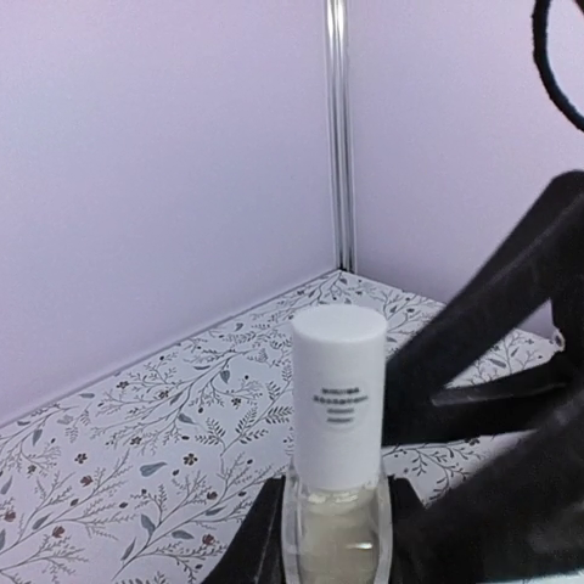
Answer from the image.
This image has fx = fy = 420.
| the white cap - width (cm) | 1.4 |
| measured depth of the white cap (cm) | 5.9 |
